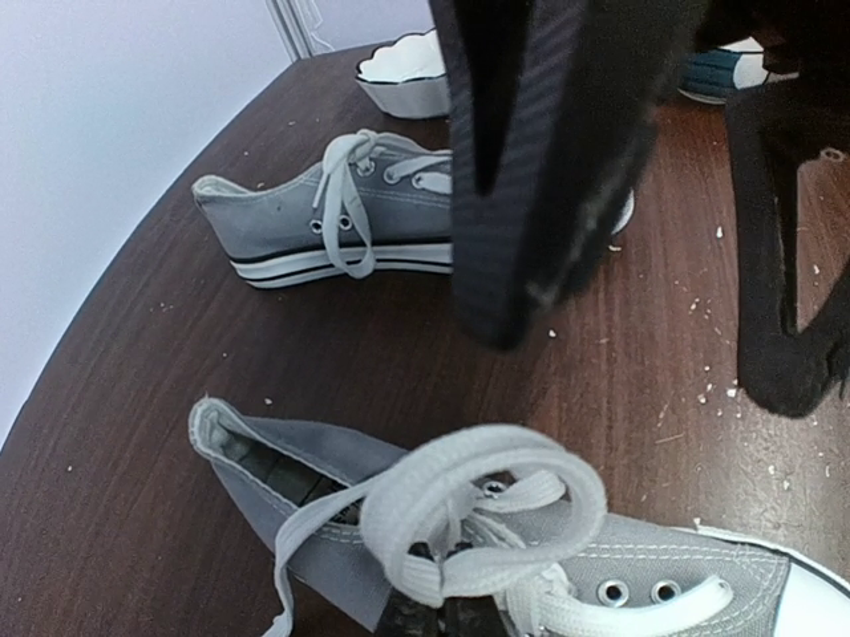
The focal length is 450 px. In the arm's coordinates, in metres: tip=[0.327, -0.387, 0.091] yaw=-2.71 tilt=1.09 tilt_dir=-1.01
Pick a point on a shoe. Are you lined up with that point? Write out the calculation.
Shoe: pixel (335, 498)
Where the gripper would land, going straight down: (441, 563)
Error right in the picture ≈ -0.034 m
Error up in the picture ≈ 0.021 m
Picture right, in the arm's axes = (cos(yaw), sin(yaw)) = (cos(-2.71), sin(-2.71)) = (-0.908, -0.418)
Picture up, in the arm's axes = (-sin(yaw), cos(yaw)) = (0.418, -0.908)
Move = error right * picture right + error up * picture up = -0.034 * (-0.908, -0.418) + 0.021 * (0.418, -0.908) = (0.040, -0.005) m
Goal = tip + move = (0.327, -0.387) + (0.040, -0.005) = (0.367, -0.392) m
Distance to move = sqrt(0.040^2 + (-0.005)^2) = 0.040 m
Lined up (within 0.02 m)? 0.040 >= 0.02, so no
